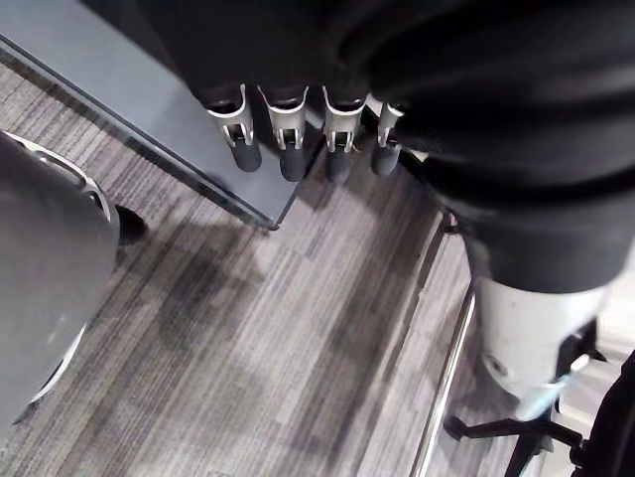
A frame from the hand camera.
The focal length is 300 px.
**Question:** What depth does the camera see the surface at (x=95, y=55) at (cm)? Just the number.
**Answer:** 40.0

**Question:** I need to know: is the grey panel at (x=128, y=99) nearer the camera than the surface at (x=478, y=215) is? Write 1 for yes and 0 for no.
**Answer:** 0

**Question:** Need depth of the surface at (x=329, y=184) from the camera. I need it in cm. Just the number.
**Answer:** 72.6

